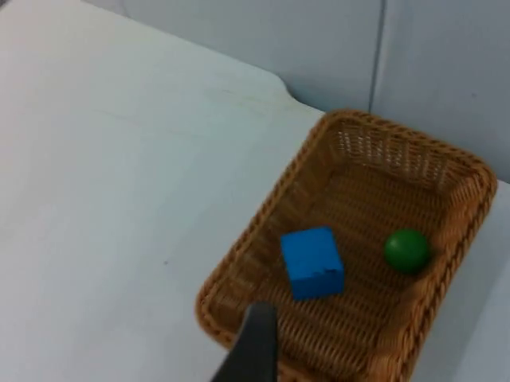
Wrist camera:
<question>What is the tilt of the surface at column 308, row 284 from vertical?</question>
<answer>~2°.</answer>
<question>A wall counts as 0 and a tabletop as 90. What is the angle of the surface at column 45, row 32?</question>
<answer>~90°.</answer>
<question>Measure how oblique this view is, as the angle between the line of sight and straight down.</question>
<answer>~32°.</answer>
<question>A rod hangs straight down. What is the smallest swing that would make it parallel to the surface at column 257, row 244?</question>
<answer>~18°.</answer>
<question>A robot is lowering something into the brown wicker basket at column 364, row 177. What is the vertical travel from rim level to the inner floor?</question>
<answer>~5 centimetres.</answer>
